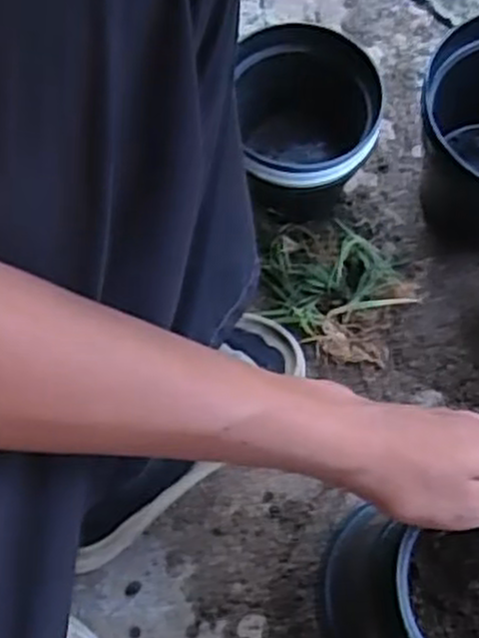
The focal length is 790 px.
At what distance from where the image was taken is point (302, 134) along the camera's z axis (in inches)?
28.36

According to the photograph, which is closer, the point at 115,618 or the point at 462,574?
the point at 462,574

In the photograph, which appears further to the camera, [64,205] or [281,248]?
[281,248]

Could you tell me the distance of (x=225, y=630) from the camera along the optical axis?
0.60m

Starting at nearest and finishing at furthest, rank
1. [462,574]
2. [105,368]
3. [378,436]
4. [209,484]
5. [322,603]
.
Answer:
[105,368] < [378,436] < [462,574] < [322,603] < [209,484]

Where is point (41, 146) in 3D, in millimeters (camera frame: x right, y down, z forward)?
(-68, -59, 284)

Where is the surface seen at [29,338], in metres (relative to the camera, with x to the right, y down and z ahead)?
(-0.072, 0.007, 0.280)

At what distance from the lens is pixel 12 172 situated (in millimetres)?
290

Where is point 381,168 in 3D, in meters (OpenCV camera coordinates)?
(0.134, -0.140, 0.748)

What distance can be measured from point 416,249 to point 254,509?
0.912 feet

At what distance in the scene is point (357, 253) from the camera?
69.0 centimetres

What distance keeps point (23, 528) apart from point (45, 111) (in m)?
0.16

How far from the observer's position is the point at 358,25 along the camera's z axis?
81.1 cm

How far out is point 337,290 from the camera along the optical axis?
2.180 ft

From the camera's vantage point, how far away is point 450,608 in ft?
1.38

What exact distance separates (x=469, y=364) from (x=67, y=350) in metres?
0.47

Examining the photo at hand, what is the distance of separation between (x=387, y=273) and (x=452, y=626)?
0.32 metres

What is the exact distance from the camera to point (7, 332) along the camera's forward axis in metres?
0.27

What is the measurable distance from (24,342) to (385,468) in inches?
7.37

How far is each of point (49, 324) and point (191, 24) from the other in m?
0.12

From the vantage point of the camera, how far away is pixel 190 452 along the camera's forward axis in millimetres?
338

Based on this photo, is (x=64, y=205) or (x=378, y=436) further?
(x=378, y=436)

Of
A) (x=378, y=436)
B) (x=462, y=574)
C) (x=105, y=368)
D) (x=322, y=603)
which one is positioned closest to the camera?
(x=105, y=368)
